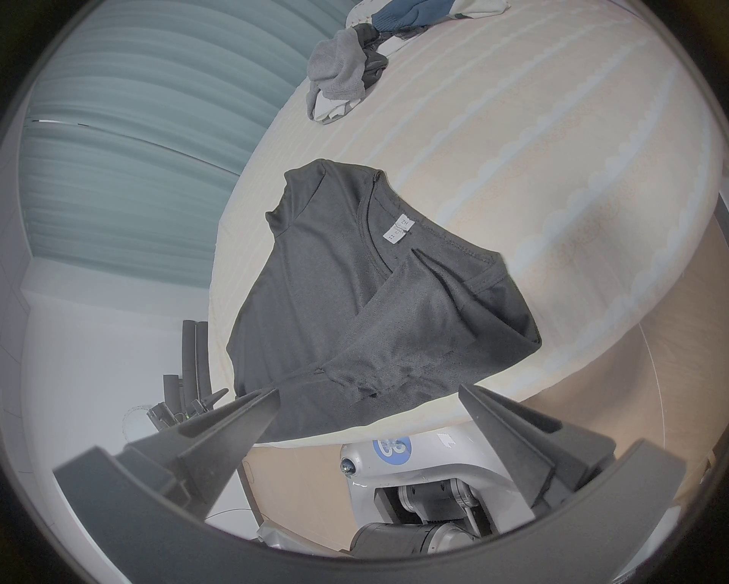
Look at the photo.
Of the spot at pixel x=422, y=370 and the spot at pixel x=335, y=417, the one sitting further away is the spot at pixel x=335, y=417.
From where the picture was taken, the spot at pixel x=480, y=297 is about 13.3 cm away.
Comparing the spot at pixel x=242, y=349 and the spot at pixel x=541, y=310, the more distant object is the spot at pixel x=242, y=349.
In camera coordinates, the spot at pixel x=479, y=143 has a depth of 14.8 cm.
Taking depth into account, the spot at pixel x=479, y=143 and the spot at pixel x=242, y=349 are 60.5 cm apart.
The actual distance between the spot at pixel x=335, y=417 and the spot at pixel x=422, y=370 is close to 13.2 cm.
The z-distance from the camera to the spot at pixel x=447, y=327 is 14.3 cm.
